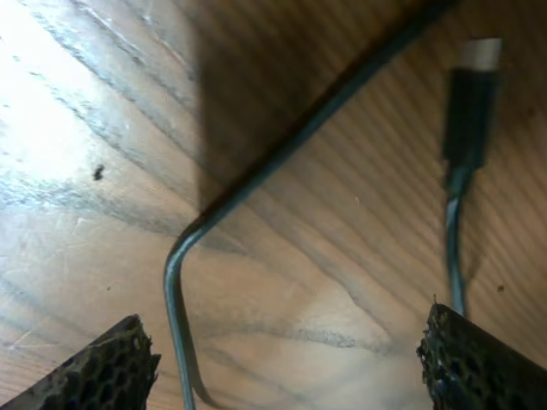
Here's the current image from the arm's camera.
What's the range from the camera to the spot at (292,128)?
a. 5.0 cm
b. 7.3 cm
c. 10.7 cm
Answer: c. 10.7 cm
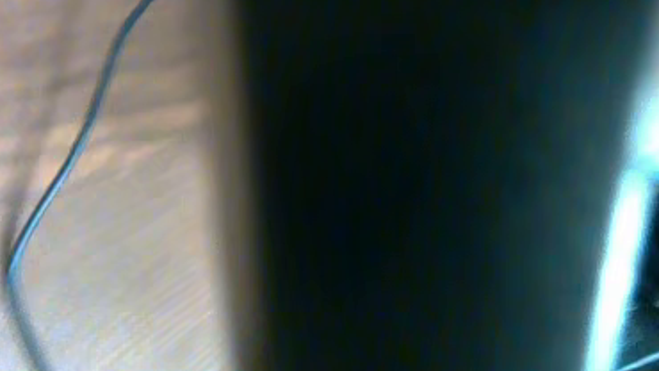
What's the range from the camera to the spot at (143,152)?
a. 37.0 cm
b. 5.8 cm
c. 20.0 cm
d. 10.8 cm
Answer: a. 37.0 cm
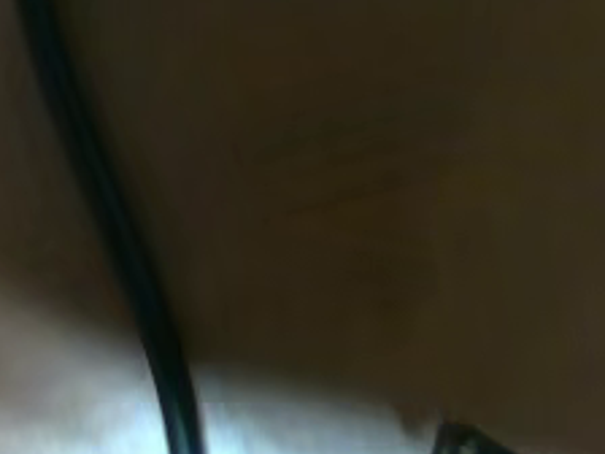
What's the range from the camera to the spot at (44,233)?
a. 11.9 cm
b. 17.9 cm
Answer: a. 11.9 cm
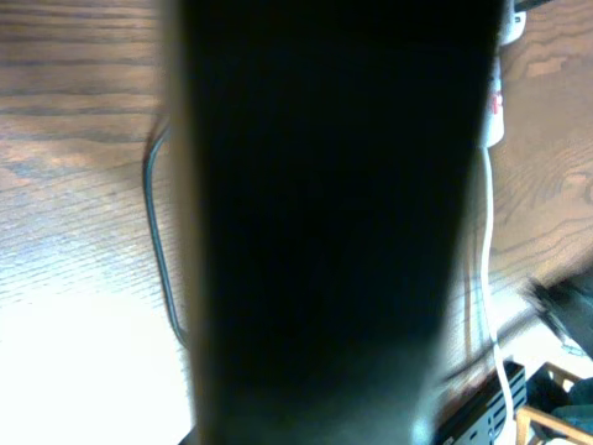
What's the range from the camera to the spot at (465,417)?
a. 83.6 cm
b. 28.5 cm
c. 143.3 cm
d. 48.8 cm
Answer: d. 48.8 cm
